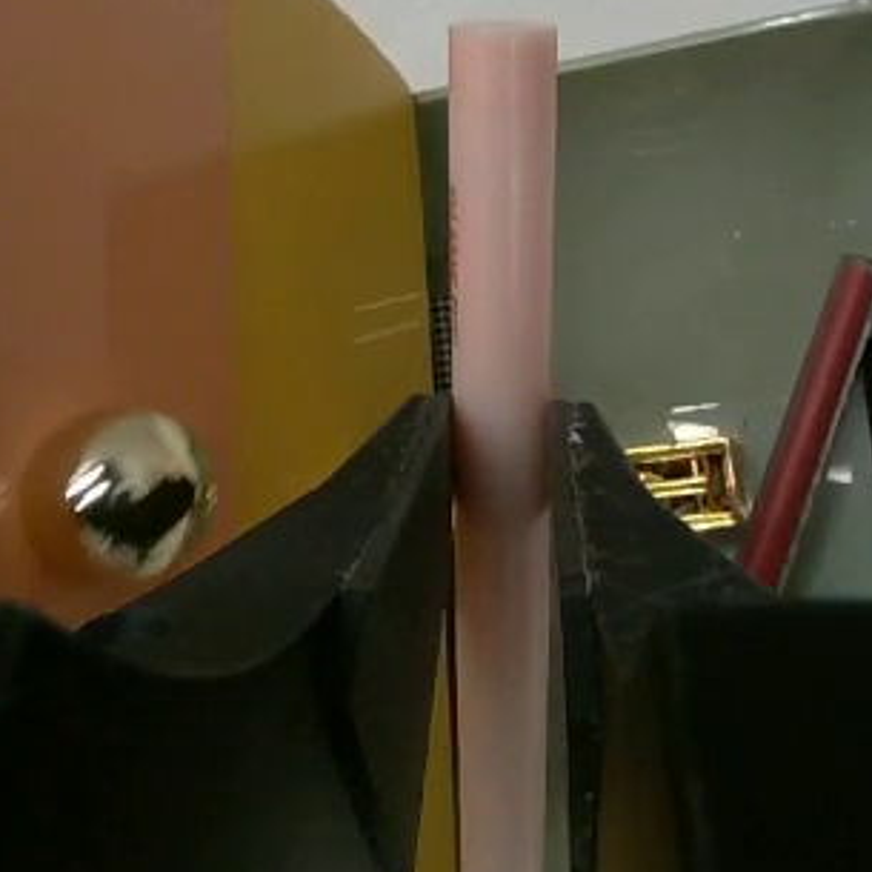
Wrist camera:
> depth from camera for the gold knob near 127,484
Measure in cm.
13.8 cm.
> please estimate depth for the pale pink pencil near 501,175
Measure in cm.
13.9 cm.
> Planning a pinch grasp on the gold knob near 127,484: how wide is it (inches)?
0.7 in.
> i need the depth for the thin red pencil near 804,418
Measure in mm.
280 mm.
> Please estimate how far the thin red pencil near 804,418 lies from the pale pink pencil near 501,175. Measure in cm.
16.4 cm.
